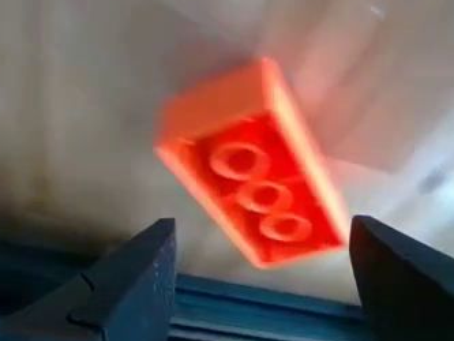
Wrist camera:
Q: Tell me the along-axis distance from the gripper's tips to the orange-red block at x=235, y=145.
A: 0.9 centimetres
